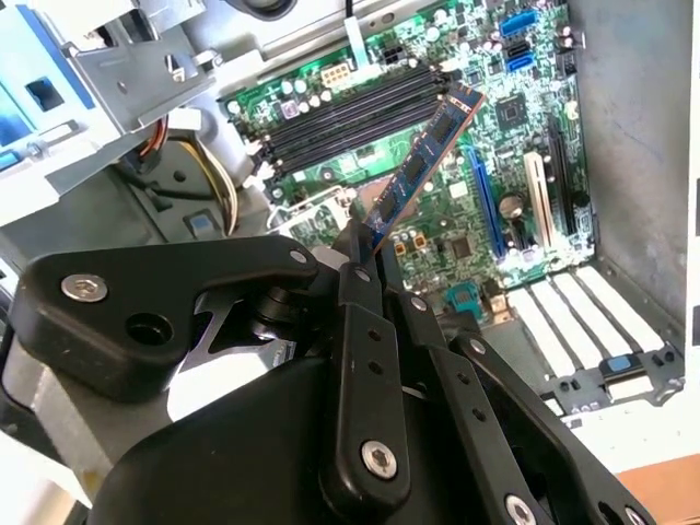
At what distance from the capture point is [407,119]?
0.32 meters

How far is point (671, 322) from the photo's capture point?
0.30 metres

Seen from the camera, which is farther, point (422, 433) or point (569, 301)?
point (569, 301)

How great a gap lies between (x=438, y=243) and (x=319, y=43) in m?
0.18

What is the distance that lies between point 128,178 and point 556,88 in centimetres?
33.6

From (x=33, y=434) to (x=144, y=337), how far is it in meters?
0.03

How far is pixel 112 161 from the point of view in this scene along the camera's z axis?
0.25 m

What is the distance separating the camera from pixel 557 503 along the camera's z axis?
83mm

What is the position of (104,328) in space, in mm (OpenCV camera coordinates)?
(-37, 10, 65)

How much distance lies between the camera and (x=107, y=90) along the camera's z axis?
7.33 inches

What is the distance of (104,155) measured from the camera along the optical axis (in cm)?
24.0

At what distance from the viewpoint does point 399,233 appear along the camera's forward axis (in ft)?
1.21

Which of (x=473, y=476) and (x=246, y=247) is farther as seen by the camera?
(x=246, y=247)

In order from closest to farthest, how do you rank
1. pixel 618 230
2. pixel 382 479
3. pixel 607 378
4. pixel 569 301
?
pixel 382 479, pixel 607 378, pixel 618 230, pixel 569 301

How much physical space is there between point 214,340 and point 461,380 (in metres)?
0.06

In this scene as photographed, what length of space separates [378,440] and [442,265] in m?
0.33

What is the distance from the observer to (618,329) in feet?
1.06

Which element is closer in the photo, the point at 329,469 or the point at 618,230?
the point at 329,469

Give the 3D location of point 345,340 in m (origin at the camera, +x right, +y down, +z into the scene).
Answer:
(-0.001, 0.016, 0.086)

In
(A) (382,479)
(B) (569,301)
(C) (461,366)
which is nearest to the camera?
(A) (382,479)

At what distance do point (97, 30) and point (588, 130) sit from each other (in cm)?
32.3

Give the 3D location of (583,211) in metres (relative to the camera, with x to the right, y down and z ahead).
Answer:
(0.198, -0.042, 0.363)

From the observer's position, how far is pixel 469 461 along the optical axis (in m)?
0.07
